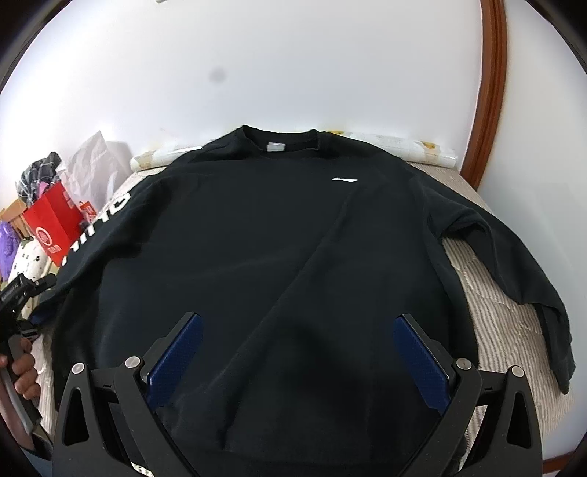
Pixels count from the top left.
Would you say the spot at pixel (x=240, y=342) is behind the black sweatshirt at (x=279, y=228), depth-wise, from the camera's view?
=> nope
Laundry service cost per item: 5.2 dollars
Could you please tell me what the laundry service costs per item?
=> The laundry service costs 5.2 dollars per item.
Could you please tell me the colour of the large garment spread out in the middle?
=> Black
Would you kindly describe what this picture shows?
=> A large dark garment is spread out flat on a pale, textured surface, with gripper jaws in the foreground, a hand holding a dark device at the left edge, and assorted items including a red box-like object at the left.
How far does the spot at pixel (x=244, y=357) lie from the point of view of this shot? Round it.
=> about 17 centimeters
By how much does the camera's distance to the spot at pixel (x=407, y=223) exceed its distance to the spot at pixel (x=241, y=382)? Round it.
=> about 14 centimeters
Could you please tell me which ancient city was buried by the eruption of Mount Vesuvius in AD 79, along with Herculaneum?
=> Pompeii was buried by that eruption along with Herculaneum.
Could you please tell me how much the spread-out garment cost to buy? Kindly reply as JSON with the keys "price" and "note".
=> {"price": null, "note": "The price can't be told from the photo."}
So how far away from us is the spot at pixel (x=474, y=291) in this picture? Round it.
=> about 24 centimeters
